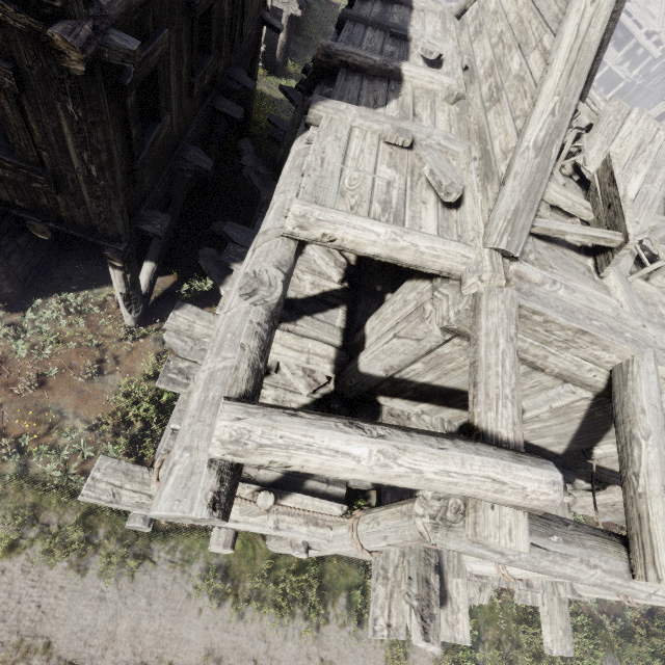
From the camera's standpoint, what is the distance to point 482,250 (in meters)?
3.68

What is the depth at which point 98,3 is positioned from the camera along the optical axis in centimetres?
299

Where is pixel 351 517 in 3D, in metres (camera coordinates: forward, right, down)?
(4.04, 0.23, 2.26)

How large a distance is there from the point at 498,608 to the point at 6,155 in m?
12.0

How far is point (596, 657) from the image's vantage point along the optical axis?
8.09 meters

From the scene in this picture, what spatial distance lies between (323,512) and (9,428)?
5722 millimetres

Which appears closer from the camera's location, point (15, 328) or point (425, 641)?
point (425, 641)

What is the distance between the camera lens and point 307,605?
20.0ft

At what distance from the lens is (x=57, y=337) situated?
6.68m

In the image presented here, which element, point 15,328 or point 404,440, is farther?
point 15,328

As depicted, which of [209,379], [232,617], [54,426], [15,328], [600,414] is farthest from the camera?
[15,328]

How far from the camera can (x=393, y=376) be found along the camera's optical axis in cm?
512

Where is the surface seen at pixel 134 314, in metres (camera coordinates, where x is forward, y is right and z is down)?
(6.86, -4.08, -0.37)

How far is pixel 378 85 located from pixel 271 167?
3.07 m

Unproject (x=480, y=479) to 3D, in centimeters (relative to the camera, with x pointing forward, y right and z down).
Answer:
(230, 103, 102)

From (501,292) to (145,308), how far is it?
6.91m

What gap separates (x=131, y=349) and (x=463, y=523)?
6932 millimetres

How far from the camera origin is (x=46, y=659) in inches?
185

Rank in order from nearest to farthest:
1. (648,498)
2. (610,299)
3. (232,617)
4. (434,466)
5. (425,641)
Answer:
(434,466) < (648,498) < (425,641) < (610,299) < (232,617)

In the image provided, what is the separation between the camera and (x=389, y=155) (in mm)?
4547

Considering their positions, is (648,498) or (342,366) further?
(342,366)

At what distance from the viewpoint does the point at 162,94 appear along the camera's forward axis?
189 inches

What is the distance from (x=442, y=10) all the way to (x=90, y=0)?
340 inches
